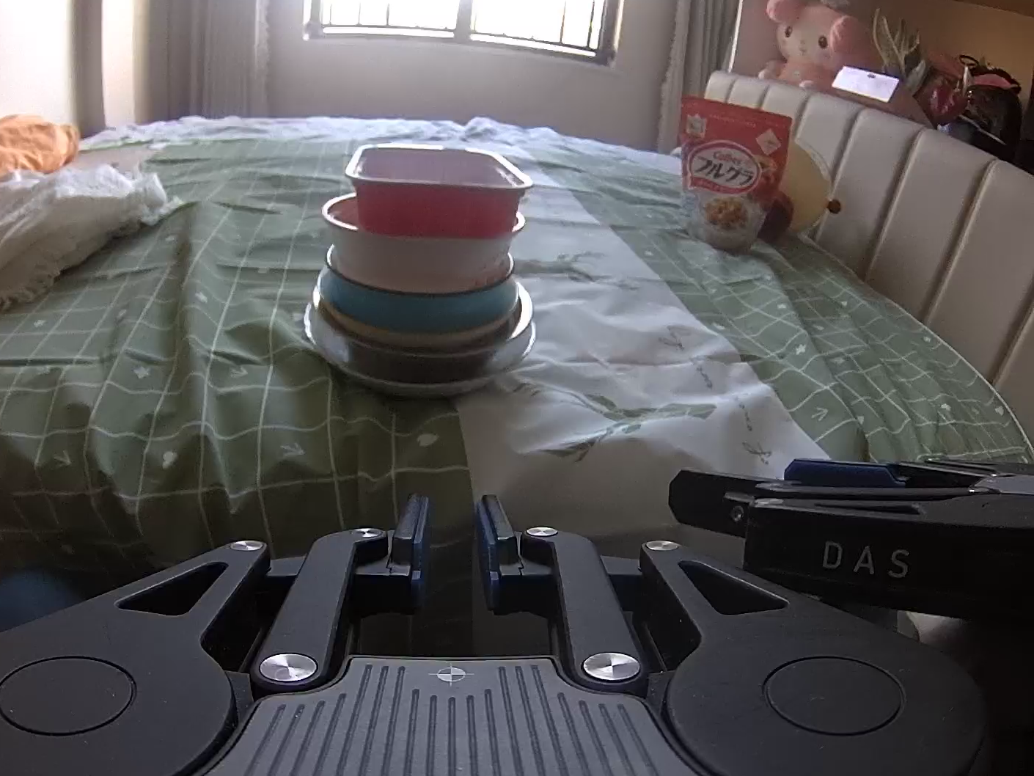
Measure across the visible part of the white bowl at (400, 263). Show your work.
Real span: about 12.3 cm
Edges: (332, 238), (510, 257)
Apparent span = sqrt((510 - 332)^2 + (257 - 238)^2) = 179 px
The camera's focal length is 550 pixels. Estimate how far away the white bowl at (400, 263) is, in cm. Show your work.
Depth = focal length * real span / apparent span = 550 * 12.3 / 179 = 37.8 cm
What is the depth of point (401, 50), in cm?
213.4
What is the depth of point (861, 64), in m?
1.06
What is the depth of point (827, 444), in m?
0.38
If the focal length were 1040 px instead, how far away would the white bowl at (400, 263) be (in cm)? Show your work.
Depth = focal length * real span / apparent span = 1040 * 12.3 / 179 = 71.5 cm
